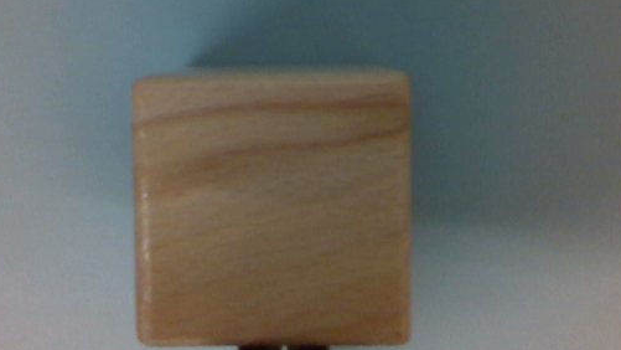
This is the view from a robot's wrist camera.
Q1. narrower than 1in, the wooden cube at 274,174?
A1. no

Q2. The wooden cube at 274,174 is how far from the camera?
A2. Close to 5in.

